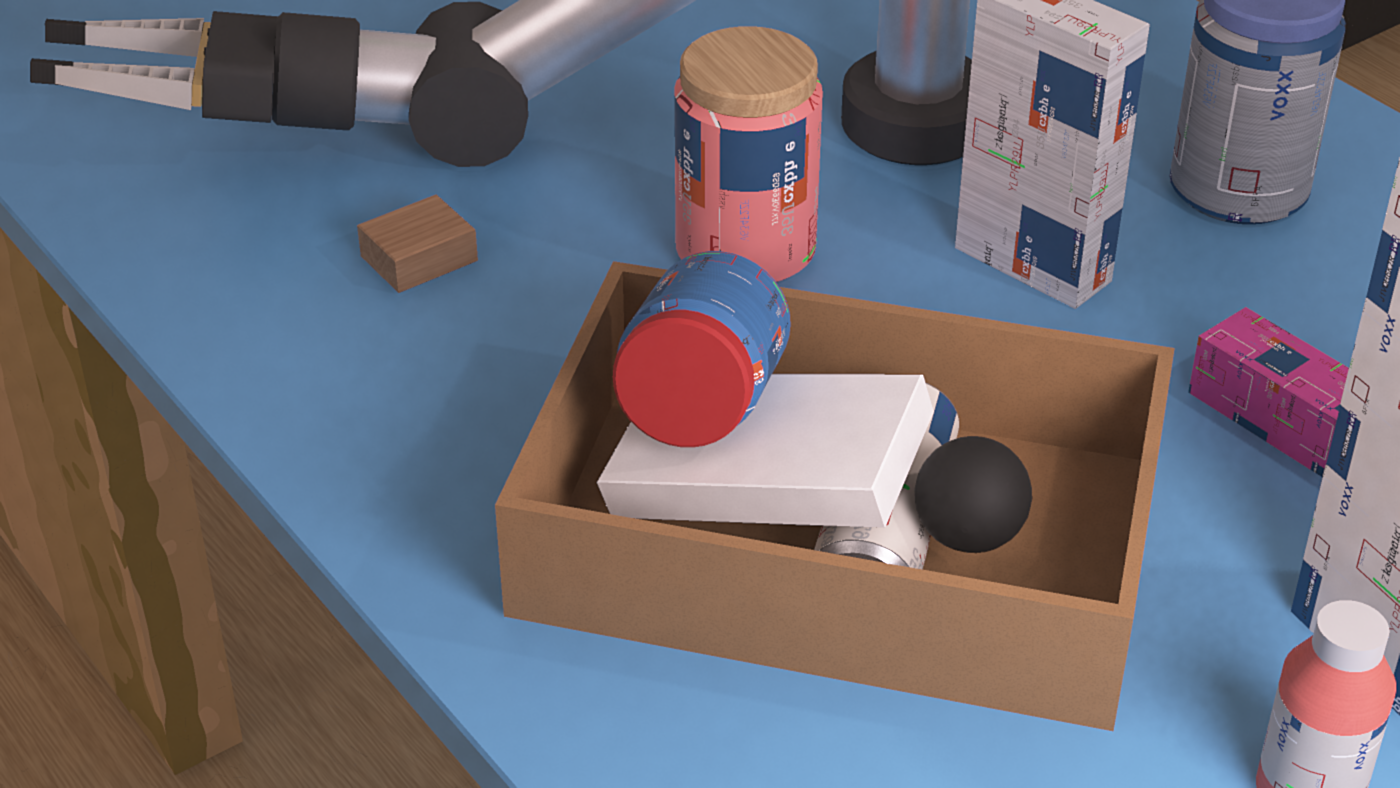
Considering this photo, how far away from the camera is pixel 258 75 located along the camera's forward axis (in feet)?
4.383

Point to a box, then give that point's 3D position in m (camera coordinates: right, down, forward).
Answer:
[784,457], at (0.041, 0.031, 1.075)

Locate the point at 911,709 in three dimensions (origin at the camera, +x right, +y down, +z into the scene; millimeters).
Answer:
(100, 149, 1056)

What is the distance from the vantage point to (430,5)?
1.560 metres

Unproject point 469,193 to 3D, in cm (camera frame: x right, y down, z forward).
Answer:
(-14.3, -12.4, 138.4)

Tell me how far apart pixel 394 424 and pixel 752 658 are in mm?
261

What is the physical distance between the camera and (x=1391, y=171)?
140.2cm

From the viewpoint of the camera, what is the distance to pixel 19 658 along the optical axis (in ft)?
7.544

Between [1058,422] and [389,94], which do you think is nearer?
[1058,422]

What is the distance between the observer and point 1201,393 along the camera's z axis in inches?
48.28

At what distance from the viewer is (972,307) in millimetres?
1295

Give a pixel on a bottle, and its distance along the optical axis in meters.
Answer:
(1330, 703), 0.953 meters

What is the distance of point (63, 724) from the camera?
7.317 ft

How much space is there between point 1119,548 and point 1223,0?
35.0cm

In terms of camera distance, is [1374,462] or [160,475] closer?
[1374,462]

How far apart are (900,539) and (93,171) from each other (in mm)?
617

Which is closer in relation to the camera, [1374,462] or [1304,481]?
[1374,462]

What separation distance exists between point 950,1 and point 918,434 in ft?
1.220

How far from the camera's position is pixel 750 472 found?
3.523ft
